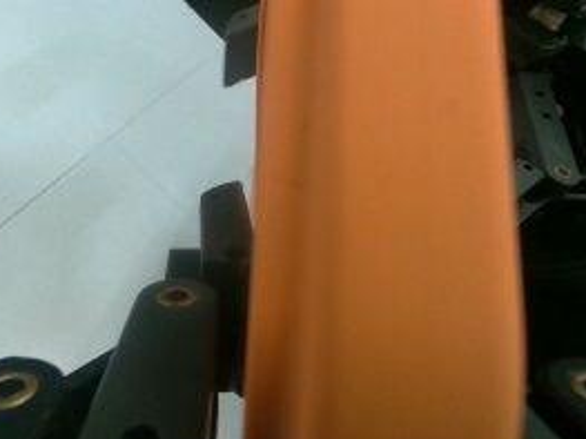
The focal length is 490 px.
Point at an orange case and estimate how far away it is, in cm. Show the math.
Location: (384, 359)
Endpoints: (255, 267), (518, 267)
Apparent span = 518 - 255 = 263 px
Actual span ≈ 2.9 cm
Distance = focal length × actual span / apparent span = 490 × 2.9 / 263 = 5.4 cm
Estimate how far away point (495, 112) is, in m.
0.05
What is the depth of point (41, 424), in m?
0.06
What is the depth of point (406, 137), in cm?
5.3
